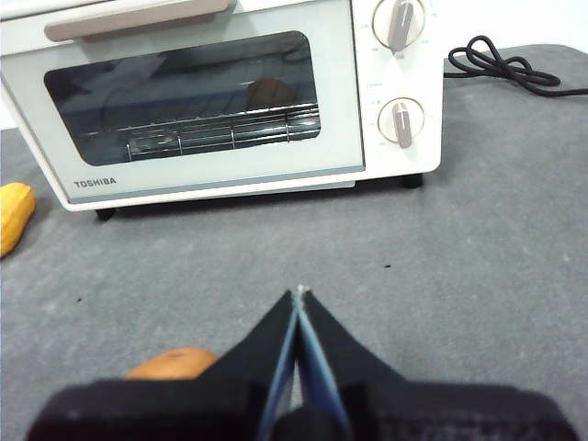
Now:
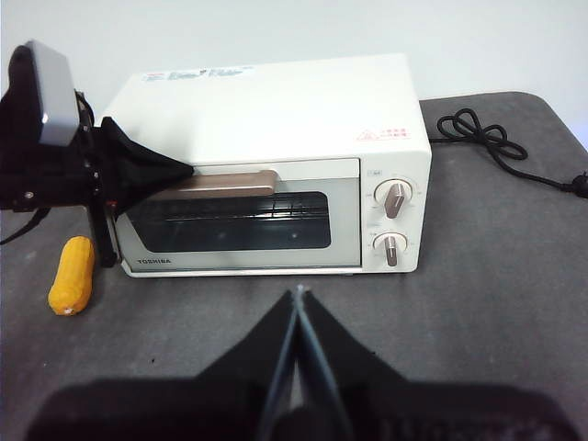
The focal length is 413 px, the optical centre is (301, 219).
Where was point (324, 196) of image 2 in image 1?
[305, 40]
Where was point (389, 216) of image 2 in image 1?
[394, 52]
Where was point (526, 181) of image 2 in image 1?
[565, 100]
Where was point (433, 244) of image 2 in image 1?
[459, 160]
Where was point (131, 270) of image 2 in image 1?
[68, 200]
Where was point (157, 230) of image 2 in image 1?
[94, 125]
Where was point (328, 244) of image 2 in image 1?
[317, 132]
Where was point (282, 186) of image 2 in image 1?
[245, 26]
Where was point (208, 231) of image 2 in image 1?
[159, 121]
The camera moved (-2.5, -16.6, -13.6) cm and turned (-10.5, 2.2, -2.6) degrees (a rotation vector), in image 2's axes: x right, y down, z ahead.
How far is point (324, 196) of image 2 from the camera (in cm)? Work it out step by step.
Match in image 1: (305, 40)
Lens distortion: small
Corrected for the turn = (305, 40) rotated by (10.5, -2.2, 2.6) degrees = (300, -59)
Parallax in y = -59 − 196 = -255 px
Pixels from centre = -59 − 219 = -278 px
Depth = (focal length × move down − pixels from centre × move ahead) / parallax = (413 × (-16.6) − (-278) × (-13.6)) / (-255) = (-6855.8 − 3780.8) / (-255) = -10636.6 / (-255) = 41.7 cm
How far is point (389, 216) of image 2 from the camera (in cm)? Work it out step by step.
Match in image 1: (394, 52)
Lens distortion: small
Corrected for the turn = (394, 52) rotated by (10.5, -2.2, 2.6) degrees = (396, -38)
Parallax in y = -38 − 216 = -254 px
Pixels from centre = -38 − 219 = -257 px
Depth = (focal length × move down − pixels from centre × move ahead) / parallax = (413 × (-16.6) − (-257) × (-13.6)) / (-254) = (-6855.8 − 3495.2) / (-254) = -10351 / (-254) = 40.8 cm
